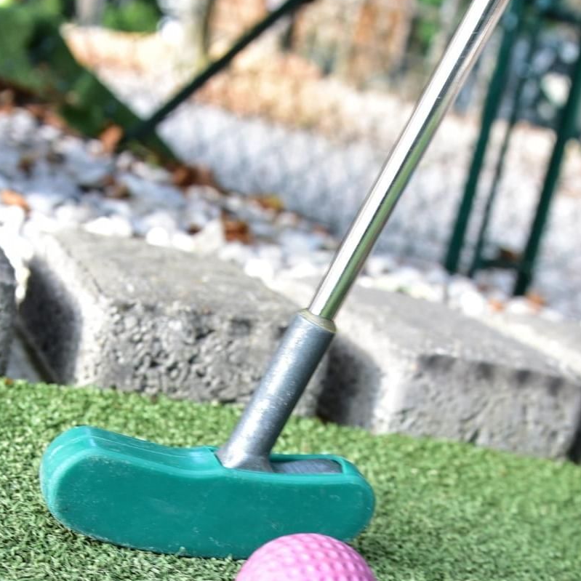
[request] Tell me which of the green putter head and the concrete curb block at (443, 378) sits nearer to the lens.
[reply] the green putter head
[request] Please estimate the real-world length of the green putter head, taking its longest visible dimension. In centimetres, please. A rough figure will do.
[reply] 12 cm
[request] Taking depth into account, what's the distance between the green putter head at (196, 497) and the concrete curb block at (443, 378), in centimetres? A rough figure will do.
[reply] 20 cm
